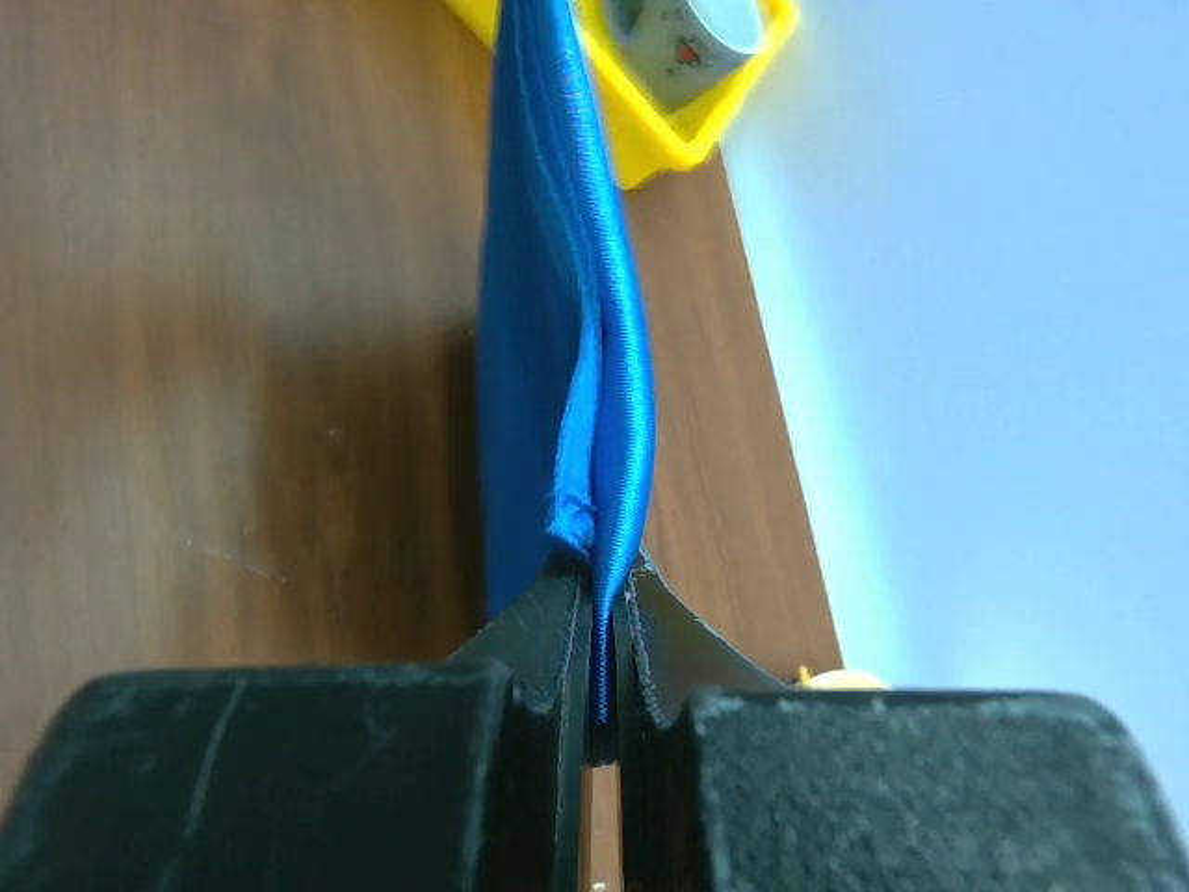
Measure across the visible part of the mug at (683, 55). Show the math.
Actual span ~ 8.1 cm
Opposite edges: (625, 55), (751, 55)
Span in the image = 751 - 625 = 126 px
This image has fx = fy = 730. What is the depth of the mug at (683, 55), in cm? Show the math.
Depth = focal length * actual span / span in the image = 730 * 8.1 / 126 = 46.9 cm
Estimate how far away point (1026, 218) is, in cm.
42.7
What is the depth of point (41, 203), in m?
0.272
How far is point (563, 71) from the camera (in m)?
0.125
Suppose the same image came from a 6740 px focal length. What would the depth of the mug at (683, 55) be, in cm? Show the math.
Depth = focal length * actual span / span in the image = 6740 * 8.1 / 126 = 433.3 cm
